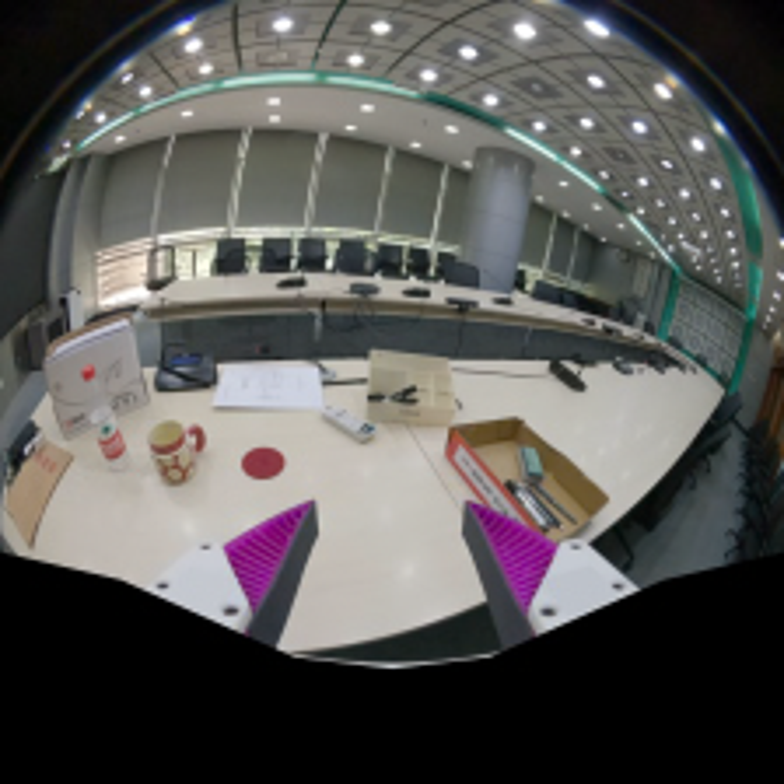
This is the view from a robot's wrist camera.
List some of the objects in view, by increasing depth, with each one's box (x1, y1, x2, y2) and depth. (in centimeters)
patterned ceramic mug: [147, 420, 206, 486]; 42.2 cm
red round coaster: [242, 448, 284, 480]; 55.0 cm
white remote control: [322, 406, 378, 444]; 67.4 cm
cardboard box: [444, 416, 609, 542]; 70.6 cm
white paper sheet: [214, 364, 322, 410]; 75.4 cm
cardboard box: [368, 350, 455, 427]; 78.2 cm
black office chair: [214, 238, 248, 276]; 337.1 cm
black office chair: [444, 259, 480, 287]; 350.7 cm
black office chair: [144, 245, 178, 290]; 352.3 cm
black office chair: [532, 280, 560, 304]; 382.0 cm
black office chair: [259, 238, 290, 273]; 415.2 cm
black office chair: [298, 238, 329, 273]; 456.5 cm
black office chair: [336, 242, 374, 276]; 476.1 cm
black office chair: [374, 245, 402, 276]; 534.0 cm
black office chair: [406, 248, 430, 276]; 571.6 cm

